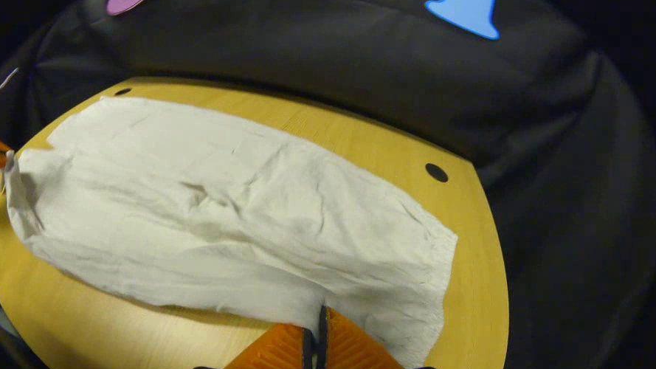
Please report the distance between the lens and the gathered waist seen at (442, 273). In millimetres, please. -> 226 millimeters
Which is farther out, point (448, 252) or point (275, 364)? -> Point (448, 252)
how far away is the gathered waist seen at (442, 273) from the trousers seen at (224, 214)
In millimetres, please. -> 247 millimeters
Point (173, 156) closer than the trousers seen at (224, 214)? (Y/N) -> N
